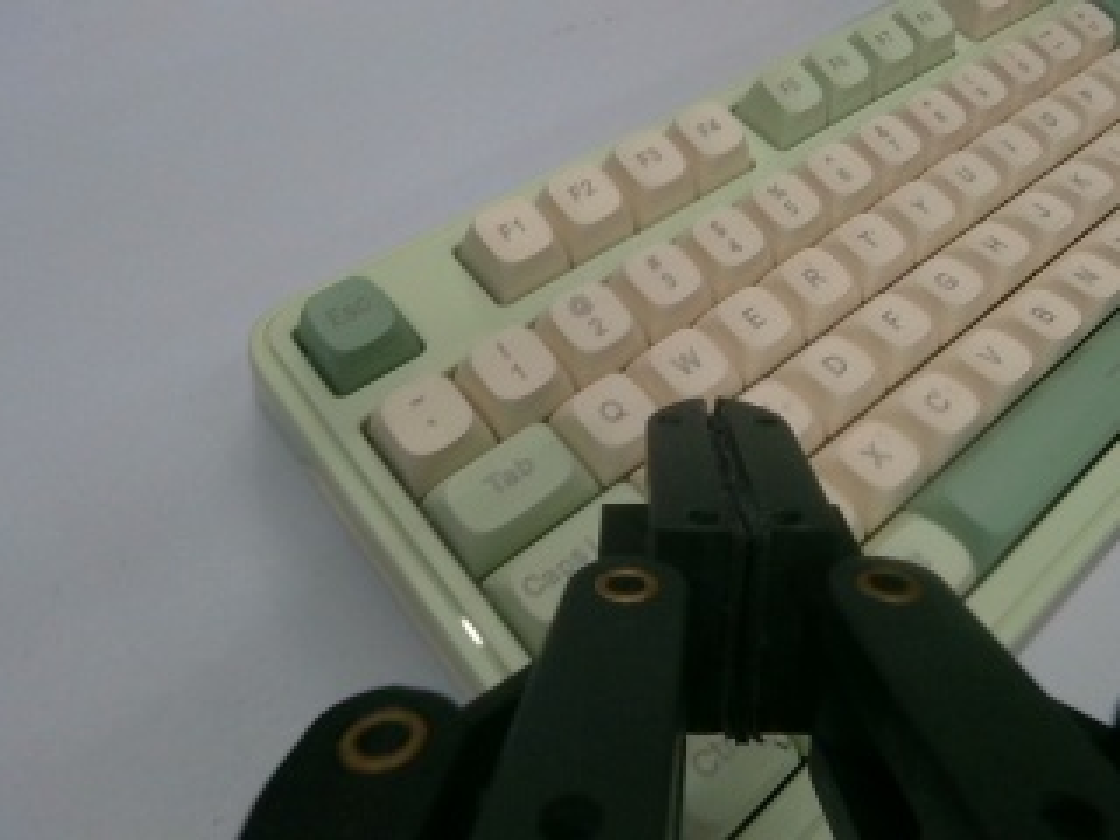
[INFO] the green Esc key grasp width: 18 millimeters.
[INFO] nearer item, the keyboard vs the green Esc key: The green Esc key.
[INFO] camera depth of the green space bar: 142 millimeters.
